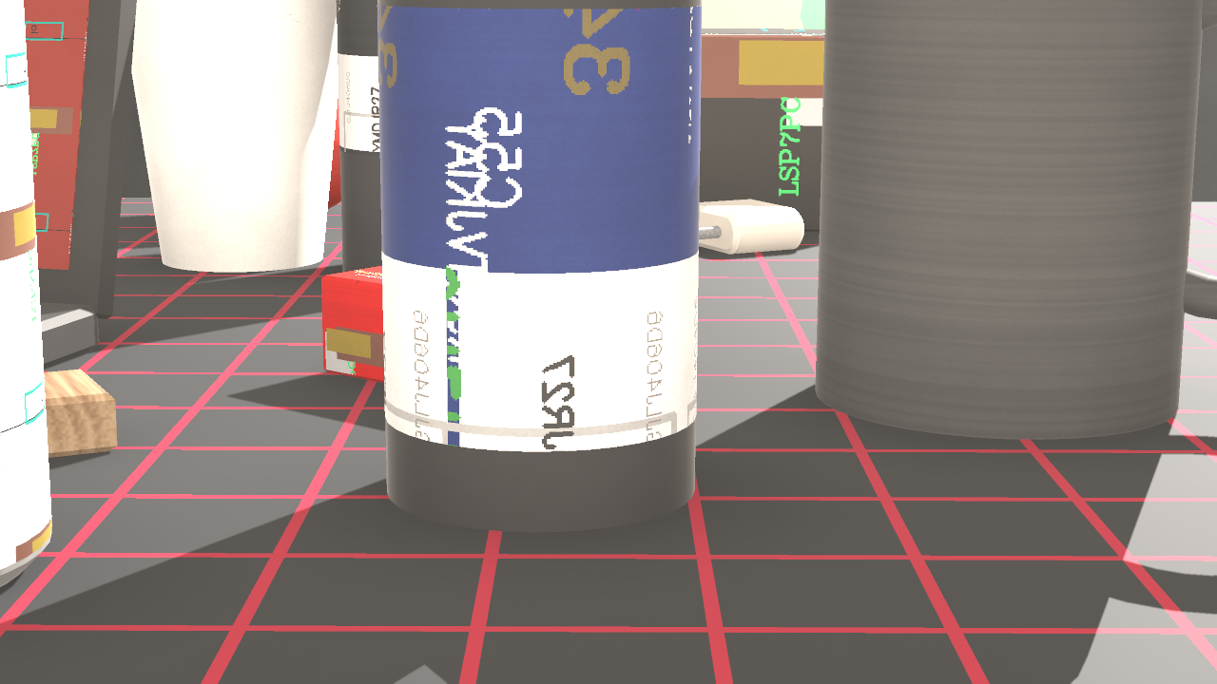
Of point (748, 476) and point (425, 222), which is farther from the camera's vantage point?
point (748, 476)

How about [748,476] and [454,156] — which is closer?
[454,156]

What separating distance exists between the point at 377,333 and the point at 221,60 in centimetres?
17.9

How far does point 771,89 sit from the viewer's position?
716 mm

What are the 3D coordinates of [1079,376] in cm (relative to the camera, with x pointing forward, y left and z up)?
(41.5, -10.1, -0.7)

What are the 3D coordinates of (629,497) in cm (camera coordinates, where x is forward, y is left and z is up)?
(35.2, -0.4, -2.8)

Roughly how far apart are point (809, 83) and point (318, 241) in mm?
195

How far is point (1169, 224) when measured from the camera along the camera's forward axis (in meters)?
0.421

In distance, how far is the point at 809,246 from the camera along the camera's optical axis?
2.264ft

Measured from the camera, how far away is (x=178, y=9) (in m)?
0.604

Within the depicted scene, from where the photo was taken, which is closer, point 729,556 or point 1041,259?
point 729,556

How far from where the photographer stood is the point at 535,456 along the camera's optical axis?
0.345 m

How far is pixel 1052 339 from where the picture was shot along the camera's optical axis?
0.412 m

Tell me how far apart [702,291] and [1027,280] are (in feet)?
0.647

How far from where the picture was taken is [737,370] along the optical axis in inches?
19.08

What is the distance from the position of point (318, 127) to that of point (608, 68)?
31.3 cm

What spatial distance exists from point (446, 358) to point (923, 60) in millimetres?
130

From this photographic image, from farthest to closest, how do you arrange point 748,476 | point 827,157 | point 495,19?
point 827,157 → point 748,476 → point 495,19

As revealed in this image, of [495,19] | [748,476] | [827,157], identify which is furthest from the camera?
[827,157]

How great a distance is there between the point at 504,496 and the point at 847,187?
0.126 meters

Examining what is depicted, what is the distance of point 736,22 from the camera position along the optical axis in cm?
183.3

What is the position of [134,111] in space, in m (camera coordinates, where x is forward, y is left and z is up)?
(4.123, 1.010, 0.491)

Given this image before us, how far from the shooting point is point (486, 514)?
0.349 meters
